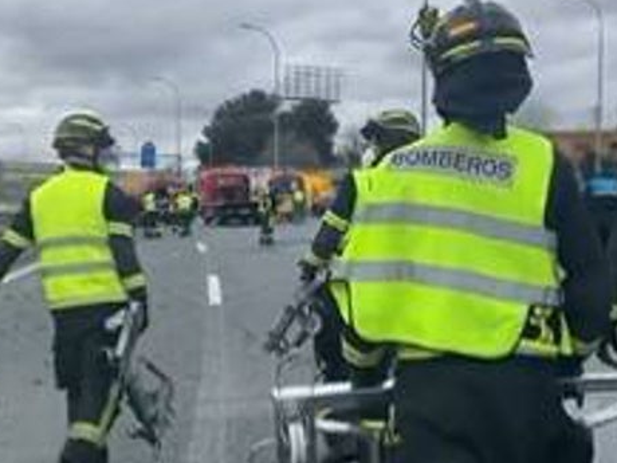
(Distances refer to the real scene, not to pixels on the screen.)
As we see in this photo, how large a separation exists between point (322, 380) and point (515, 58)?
5.50m

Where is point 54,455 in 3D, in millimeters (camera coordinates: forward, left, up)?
(10814, 1523, -1343)

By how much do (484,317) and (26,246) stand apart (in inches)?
202

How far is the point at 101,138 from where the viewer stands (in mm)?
9687

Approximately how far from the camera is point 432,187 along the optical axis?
495 centimetres

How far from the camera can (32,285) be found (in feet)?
85.4

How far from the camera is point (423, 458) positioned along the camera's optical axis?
15.8ft

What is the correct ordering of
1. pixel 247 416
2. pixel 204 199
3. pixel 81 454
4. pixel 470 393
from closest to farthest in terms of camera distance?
pixel 470 393 → pixel 81 454 → pixel 247 416 → pixel 204 199

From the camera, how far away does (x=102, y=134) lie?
31.8 ft

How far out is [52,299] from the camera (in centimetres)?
945

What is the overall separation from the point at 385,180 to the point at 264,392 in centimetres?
891

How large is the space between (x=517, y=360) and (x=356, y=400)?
59cm

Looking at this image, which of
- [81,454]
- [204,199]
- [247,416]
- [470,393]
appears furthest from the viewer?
[204,199]

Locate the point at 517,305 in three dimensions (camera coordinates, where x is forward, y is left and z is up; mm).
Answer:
(4866, -557, -197)

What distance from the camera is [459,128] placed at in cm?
500

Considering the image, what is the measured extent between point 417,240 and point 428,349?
0.30 metres

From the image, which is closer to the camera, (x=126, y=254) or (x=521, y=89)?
(x=521, y=89)

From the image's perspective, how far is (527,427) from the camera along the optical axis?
15.8 feet

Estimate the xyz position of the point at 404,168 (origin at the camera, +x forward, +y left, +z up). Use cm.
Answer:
(501, -26, 17)

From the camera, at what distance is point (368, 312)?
16.3 feet

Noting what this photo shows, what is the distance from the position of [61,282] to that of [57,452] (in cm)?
183

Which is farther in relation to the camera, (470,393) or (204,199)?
(204,199)

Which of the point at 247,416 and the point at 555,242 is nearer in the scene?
the point at 555,242
